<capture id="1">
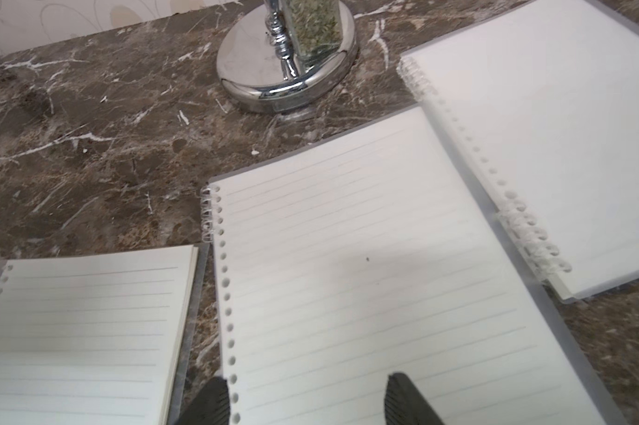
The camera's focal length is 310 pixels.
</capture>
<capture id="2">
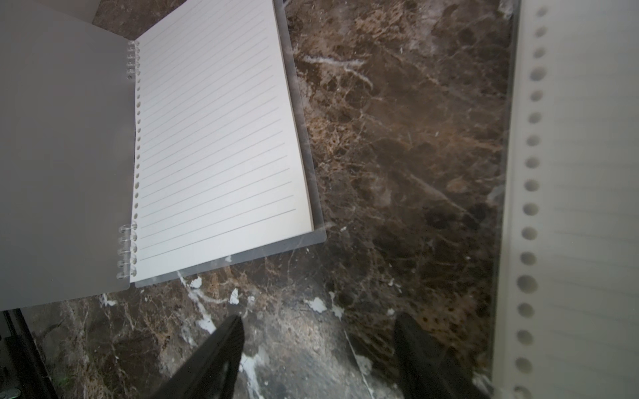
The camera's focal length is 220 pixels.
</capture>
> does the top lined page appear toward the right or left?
left
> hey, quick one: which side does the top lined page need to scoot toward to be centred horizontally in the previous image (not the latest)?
left
